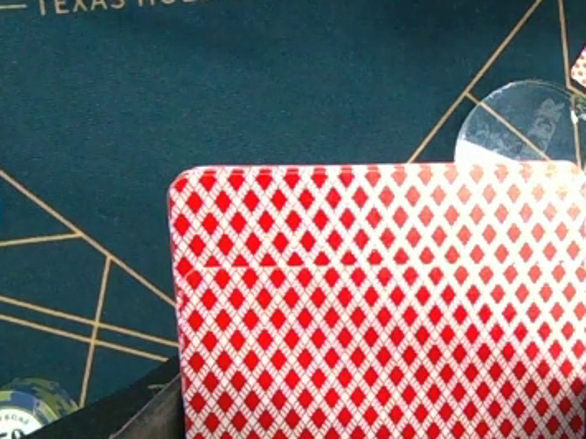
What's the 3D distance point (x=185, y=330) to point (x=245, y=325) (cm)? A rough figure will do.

About 1 centimeter.

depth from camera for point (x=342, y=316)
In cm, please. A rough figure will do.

About 11 centimeters.

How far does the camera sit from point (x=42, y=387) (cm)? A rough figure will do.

About 30 centimeters.

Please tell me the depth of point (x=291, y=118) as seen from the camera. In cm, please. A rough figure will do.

About 29 centimeters.

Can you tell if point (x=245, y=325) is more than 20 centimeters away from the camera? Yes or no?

No.

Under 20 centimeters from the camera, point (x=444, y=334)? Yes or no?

Yes.

